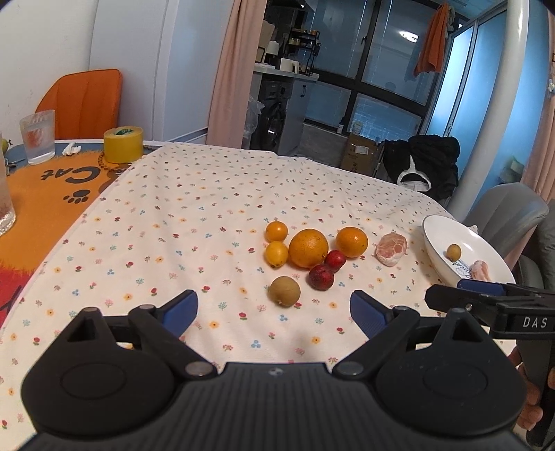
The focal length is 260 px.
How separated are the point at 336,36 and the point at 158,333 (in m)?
3.104

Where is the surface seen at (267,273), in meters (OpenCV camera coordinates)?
(-0.008, 0.042, 0.261)

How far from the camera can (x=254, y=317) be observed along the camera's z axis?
21.4 centimetres

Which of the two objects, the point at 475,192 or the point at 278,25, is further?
the point at 278,25

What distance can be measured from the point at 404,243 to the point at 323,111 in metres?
2.730

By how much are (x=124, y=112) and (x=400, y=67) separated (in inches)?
103.08

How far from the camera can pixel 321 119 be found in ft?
8.885

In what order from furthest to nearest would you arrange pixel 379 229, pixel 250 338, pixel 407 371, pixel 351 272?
1. pixel 379 229
2. pixel 351 272
3. pixel 250 338
4. pixel 407 371

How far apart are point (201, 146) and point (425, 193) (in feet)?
3.675

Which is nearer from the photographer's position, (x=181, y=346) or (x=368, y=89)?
(x=181, y=346)

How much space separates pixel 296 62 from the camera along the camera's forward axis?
1747 millimetres

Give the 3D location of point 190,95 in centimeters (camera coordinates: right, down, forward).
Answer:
(-34.8, -56.5, 92.1)

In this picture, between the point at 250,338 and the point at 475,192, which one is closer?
the point at 250,338

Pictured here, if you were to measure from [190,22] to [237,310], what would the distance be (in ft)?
3.295

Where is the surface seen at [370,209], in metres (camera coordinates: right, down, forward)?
(0.170, -0.041, 0.437)

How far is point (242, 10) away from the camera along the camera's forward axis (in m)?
0.852

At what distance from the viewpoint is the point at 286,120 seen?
7.005 feet

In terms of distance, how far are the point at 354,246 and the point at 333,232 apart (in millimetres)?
59

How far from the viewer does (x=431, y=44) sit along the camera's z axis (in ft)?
4.424

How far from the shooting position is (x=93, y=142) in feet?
1.484

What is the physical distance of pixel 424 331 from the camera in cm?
8.0

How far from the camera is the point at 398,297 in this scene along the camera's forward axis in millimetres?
268

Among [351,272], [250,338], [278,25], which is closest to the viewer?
[250,338]
